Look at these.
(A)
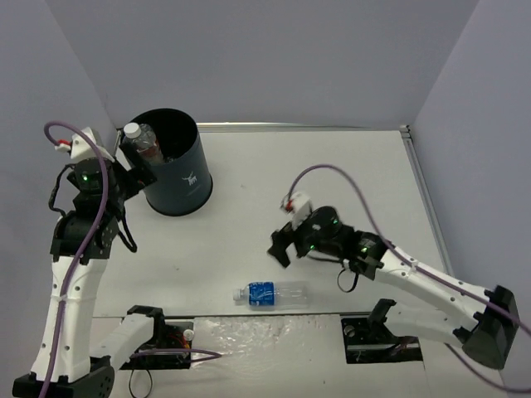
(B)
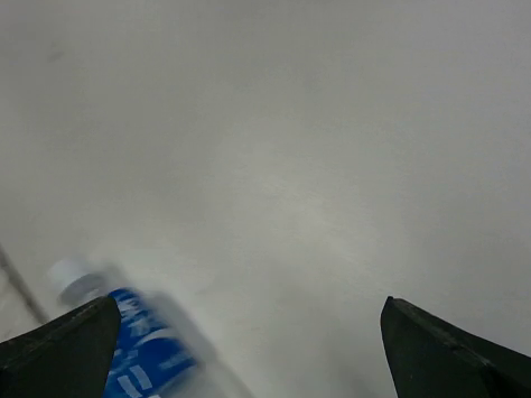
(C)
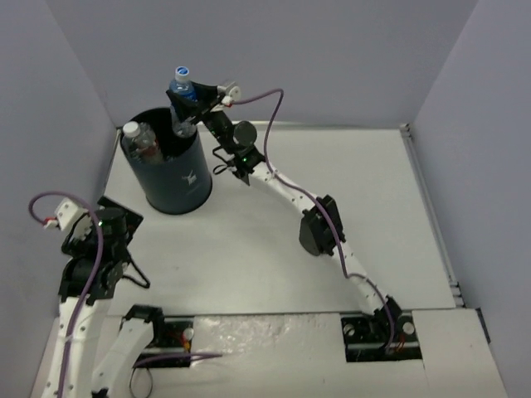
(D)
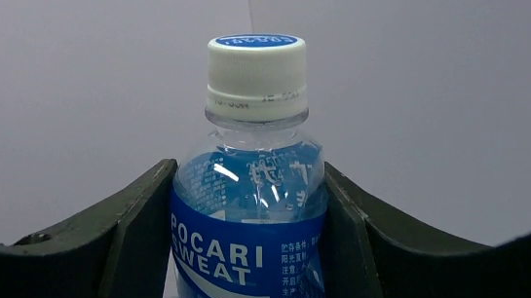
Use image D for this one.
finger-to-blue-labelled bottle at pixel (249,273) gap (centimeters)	5.1
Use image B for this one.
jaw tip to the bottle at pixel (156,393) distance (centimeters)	16.9
